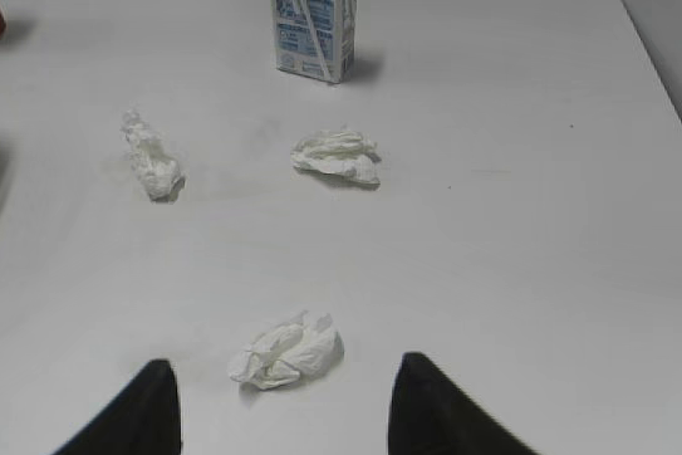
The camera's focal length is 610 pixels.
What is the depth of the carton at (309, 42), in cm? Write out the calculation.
Physical span: about 6.8 cm
Edges: (275, 42), (353, 42)
Span in pixels = 353 - 275 = 78 px
Distance from the camera = focal length * physical span / span in pixels = 610 * 6.8 / 78 = 53.2 cm
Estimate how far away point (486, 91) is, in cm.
53.1
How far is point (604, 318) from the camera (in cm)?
38.8
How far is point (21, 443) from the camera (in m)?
0.361
